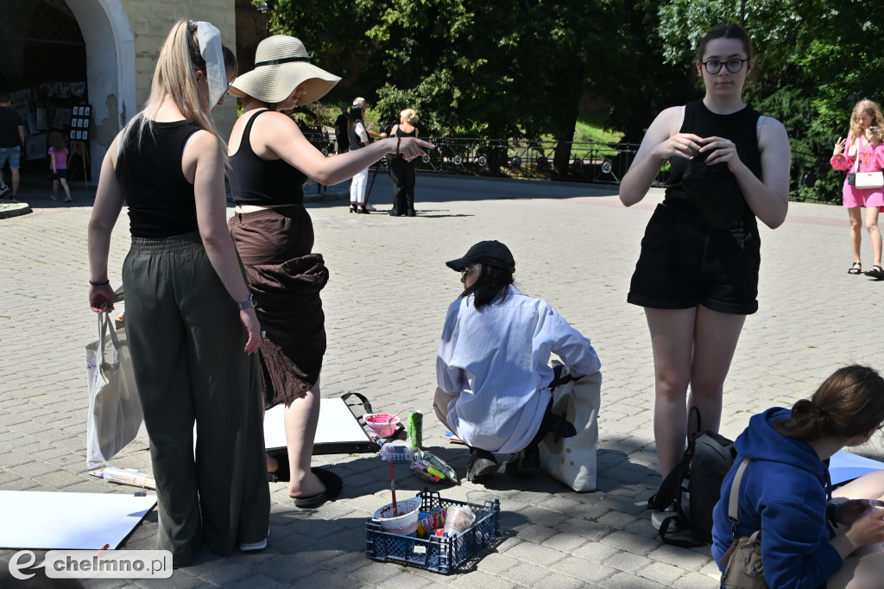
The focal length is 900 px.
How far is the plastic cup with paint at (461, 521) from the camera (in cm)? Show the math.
Edge pixels: (444, 520), (475, 520)
Real size ~ 11.8 cm
Size in the image = 475 - 444 = 31 px
Distance = focal length * real size / size in the image = 900 * 11.8 / 31 = 342.6 cm
